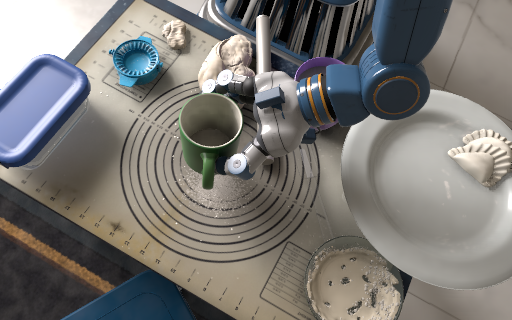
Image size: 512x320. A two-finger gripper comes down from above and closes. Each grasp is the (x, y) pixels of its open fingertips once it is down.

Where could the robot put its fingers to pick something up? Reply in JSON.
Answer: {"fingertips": [[110, 72], [165, 61]]}

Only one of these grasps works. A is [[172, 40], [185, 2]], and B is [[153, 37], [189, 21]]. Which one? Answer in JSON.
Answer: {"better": "B", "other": "finger_hits_object"}

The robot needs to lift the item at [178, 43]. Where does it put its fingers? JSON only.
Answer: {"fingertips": [[155, 37], [192, 35]]}

